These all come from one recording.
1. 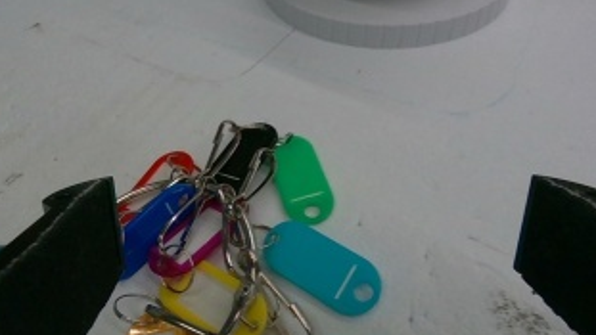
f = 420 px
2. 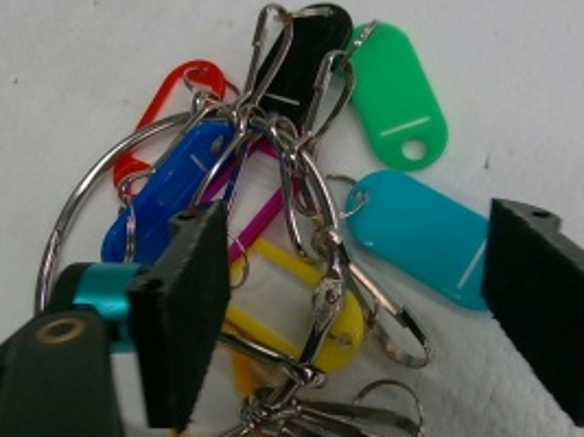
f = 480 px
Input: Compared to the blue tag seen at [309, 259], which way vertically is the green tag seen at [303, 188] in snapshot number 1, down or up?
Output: Up
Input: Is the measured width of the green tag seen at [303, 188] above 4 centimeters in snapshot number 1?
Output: No
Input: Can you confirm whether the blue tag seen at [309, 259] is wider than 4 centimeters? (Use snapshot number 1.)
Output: No
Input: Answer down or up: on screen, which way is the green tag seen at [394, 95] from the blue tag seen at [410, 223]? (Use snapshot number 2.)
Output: Up
